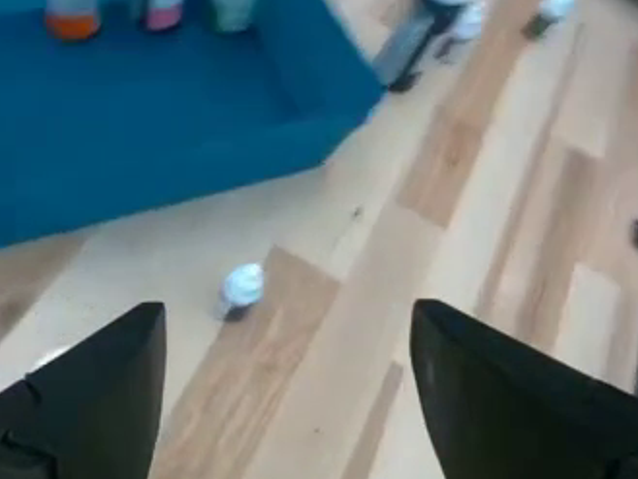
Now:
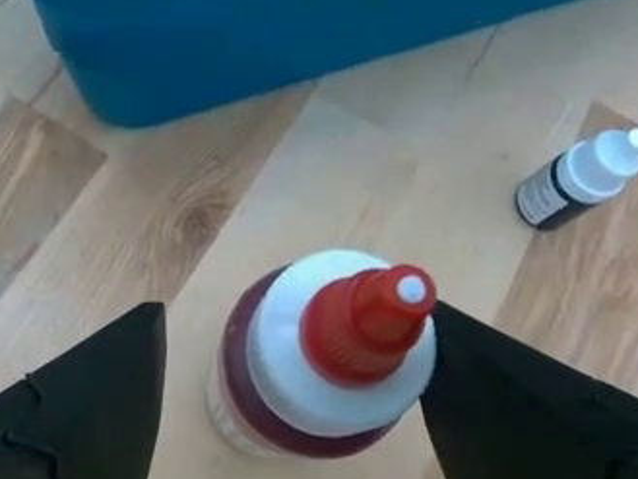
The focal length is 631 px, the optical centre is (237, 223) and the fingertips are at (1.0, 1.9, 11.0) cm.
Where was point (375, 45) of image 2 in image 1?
[135, 204]
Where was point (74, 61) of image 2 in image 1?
out of view
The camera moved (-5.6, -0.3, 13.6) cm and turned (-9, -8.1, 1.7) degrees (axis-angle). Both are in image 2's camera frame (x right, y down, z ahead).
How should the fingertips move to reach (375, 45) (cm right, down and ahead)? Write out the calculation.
In image 1: (135, 204)
Lens distortion: small
With the camera's turn undone = (135, 204) rotated by (9, 8.1, -1.7) degrees = (222, 106)
Disparity in x = 222 − 375 = -153 px
Pixels from centre = 222 − 237 = -15 px
Depth = (focal length × move right − pixels from centre × move ahead) / disparity = (631 × (-5.6) − (-15) × 13.6) / (-153) = (-3533.6 − (-204)) / (-153) = -3329.6 / (-153) = 21.8 cm
Right of the camera = (x − centre x) × depth / focal length = (375 − 237) × 21.8 / 631 = 4.8 cm
Down from the camera = (y − centre y) × depth / focal length = (45 − 223) × 21.8 / 631 = -6.1 cm
From the fingertips = (right, down, depth) − fingertips = (4.8, -6.1, 21.8) − (1.0, 1.9, 11.0) = (3.8, -8.0, 10.8) cm
Between the fingers? no
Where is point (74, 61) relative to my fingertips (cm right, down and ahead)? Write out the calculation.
In image 1: out of view, so can't triangulate
Depth ≈ 16.3 cm
Right of the camera = (x − centre x) × depth / focal length = (74 − 237) × 16.3 / 631 = -4.2 cm
Down from the camera = (y − centre y) × depth / focal length = (61 − 223) × 16.3 / 631 = -4.2 cm
From the fingertips = (right, down, depth) − fingertips = (-4.2, -4.2, 16.3) − (1.0, 1.9, 11.0) = (-5.2, -6.1, 5.3) cm
Between the fingers? no
